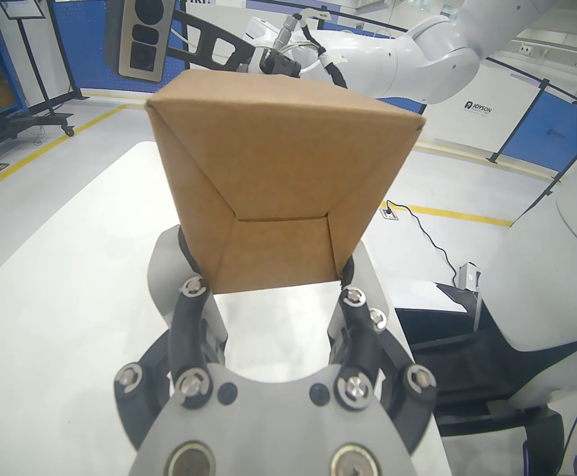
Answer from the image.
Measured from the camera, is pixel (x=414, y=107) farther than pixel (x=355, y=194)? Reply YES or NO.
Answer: YES.
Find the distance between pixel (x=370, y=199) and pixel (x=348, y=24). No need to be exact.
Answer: Approx. 324 centimetres.
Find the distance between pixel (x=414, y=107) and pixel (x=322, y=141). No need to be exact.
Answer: Approx. 357 centimetres.
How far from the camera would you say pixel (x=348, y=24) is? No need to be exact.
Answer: Approx. 218 centimetres.
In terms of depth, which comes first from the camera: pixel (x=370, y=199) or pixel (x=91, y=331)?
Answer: Pixel (x=370, y=199).
